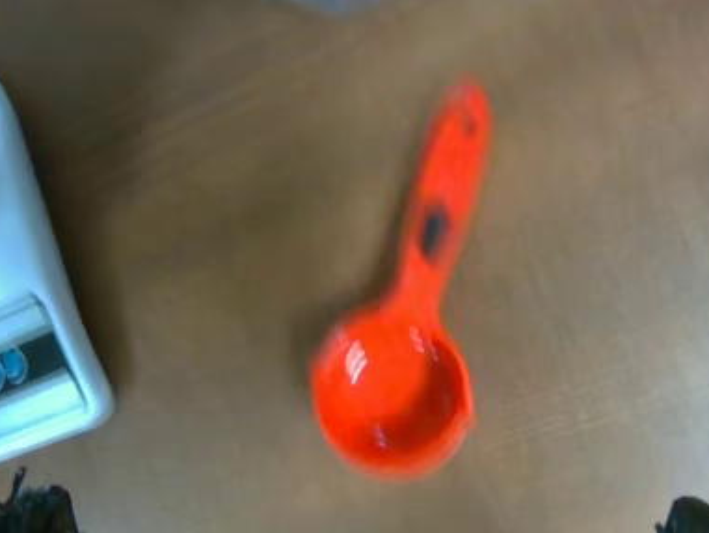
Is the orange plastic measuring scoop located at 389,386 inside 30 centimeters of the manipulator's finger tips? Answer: yep
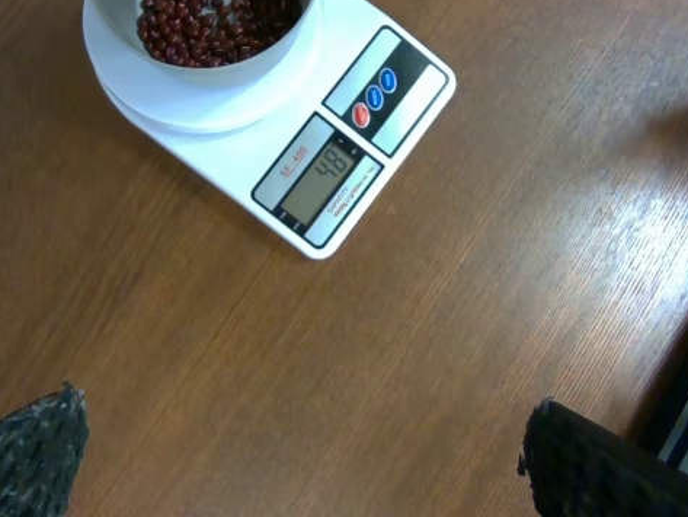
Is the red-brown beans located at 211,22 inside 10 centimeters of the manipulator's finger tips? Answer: nope
